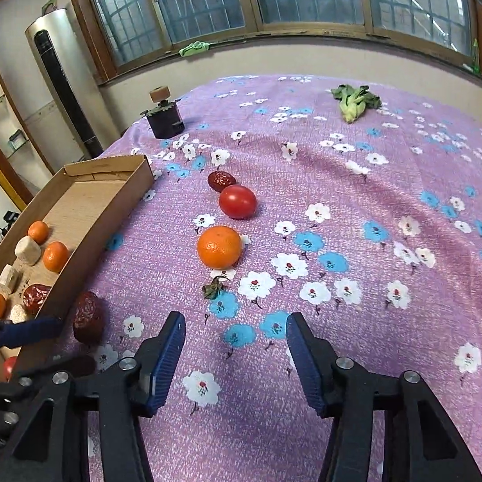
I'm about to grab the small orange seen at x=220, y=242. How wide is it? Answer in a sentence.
To fit around the small orange seen at x=220, y=242, the fingers should spread 0.033 meters.

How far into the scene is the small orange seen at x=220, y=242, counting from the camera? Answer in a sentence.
The distance between the lens and the small orange seen at x=220, y=242 is 0.170 meters.

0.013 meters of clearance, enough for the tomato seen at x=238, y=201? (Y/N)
N

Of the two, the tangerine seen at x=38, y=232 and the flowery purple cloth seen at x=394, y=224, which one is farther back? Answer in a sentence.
Comparing how far the tangerine seen at x=38, y=232 and the flowery purple cloth seen at x=394, y=224 are from the camera, the farther is the tangerine.

